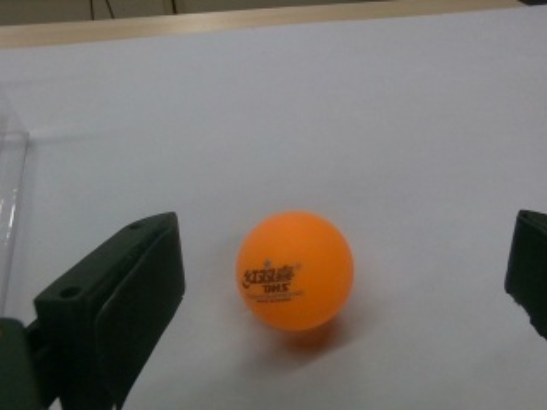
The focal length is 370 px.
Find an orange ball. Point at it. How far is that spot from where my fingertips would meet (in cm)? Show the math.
Where the fingertips would meet: pixel (339, 229), depth ~ 11.4 cm
Orange ball: pixel (293, 277), depth ~ 10.9 cm
Ahead = object depth - fingertip depth = 10.9 - 11.4 = -0.5 cm
Right of the fingertips ~ -1.4 cm
Down from the fingertips ~ 1.4 cm
Straight-line distance = sqrt(ahead**2 + right**2 + down**2) = sqrt((-0.5)**2 + (-1.4)**2 + 1.4**2) = 2.0 cm
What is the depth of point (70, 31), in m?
0.325
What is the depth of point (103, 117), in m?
0.214
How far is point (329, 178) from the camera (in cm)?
19.5
